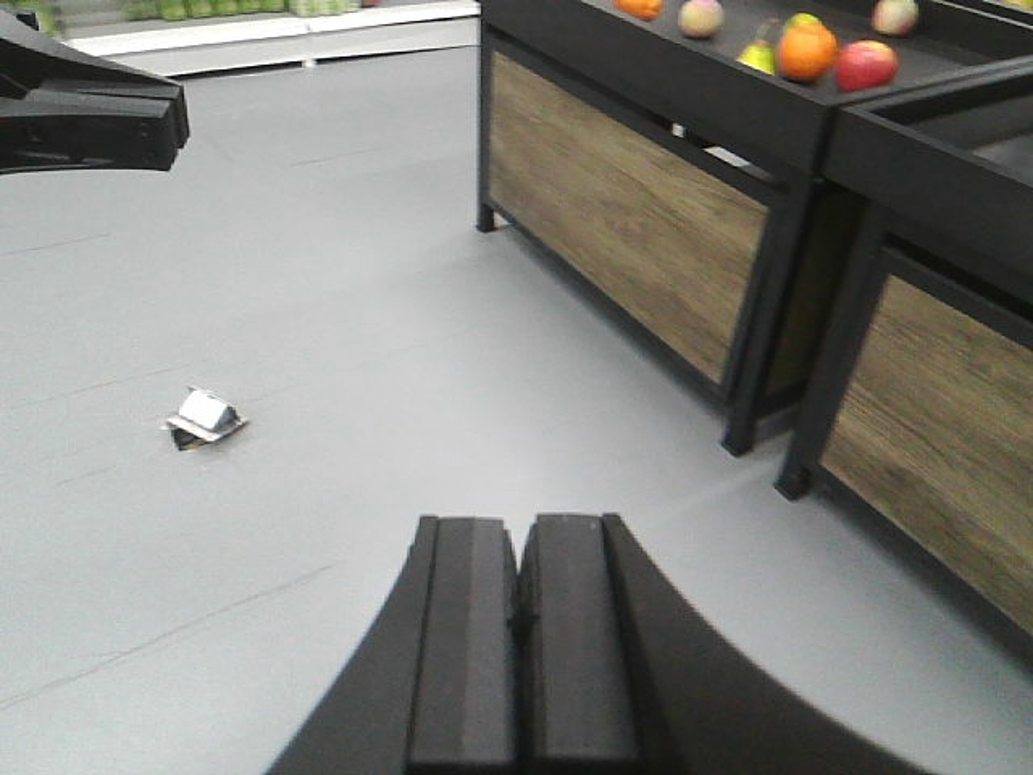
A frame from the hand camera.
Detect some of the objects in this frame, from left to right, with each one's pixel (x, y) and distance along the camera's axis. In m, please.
green pear: [759, 54]; 1.244 m
black wooden display stand: [764, 138]; 1.188 m
orange fruit: [806, 50]; 1.304 m
red apple: [861, 65]; 1.245 m
black wooden display stand: [917, 409]; 1.180 m

